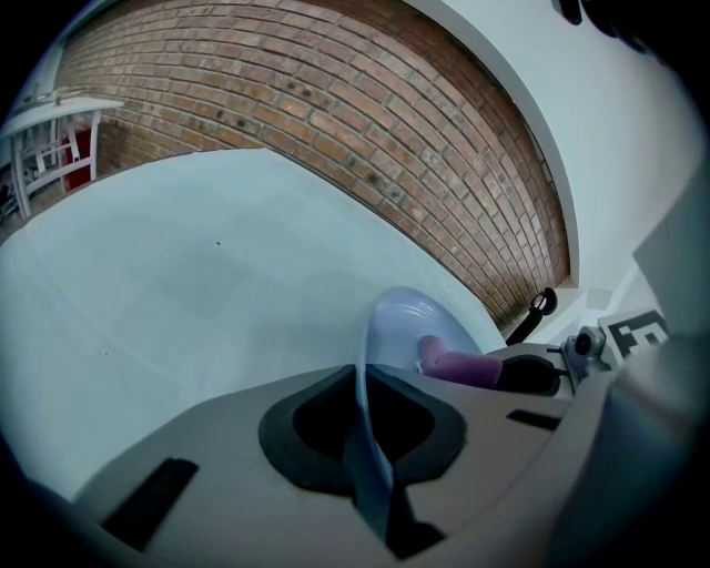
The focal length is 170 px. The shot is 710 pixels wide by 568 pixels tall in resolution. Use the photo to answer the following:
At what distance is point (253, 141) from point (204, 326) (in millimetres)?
637

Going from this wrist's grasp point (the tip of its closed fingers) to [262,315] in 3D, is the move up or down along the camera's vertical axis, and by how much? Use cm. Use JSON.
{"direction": "up", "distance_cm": 2.9}

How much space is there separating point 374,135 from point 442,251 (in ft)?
1.700

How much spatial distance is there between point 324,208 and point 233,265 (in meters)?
0.233

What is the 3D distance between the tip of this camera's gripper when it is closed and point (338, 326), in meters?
0.046

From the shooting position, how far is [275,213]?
7.96 inches

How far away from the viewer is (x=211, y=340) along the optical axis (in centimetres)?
7.8

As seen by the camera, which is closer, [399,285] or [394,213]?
[399,285]

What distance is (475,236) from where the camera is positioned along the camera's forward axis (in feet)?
2.061

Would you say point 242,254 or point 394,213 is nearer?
point 242,254

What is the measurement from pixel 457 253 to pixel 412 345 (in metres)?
0.675

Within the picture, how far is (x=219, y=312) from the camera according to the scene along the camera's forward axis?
9.1cm

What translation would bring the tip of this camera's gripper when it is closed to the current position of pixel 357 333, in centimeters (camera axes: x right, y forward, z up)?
(-0.6, 4.4, 0.5)

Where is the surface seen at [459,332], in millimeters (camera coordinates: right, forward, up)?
(146, 209, -71)

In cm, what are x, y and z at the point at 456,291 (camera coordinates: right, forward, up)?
(35.2, 53.7, -3.3)

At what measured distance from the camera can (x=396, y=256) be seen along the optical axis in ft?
1.201

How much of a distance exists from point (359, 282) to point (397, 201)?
46.3 centimetres

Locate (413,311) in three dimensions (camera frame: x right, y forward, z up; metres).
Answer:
(0.069, 0.195, -0.036)

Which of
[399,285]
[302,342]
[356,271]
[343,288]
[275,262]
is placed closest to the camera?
[302,342]

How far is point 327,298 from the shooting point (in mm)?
163

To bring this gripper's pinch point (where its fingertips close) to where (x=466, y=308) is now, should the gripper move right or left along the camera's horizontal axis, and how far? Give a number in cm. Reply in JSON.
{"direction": "right", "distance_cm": 34.6}

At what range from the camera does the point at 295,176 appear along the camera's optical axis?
0.332 meters

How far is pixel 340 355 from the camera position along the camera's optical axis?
13.1cm

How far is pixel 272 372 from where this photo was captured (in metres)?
0.091

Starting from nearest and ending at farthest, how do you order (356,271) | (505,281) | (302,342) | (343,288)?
(302,342) → (343,288) → (356,271) → (505,281)

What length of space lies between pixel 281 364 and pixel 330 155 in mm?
581
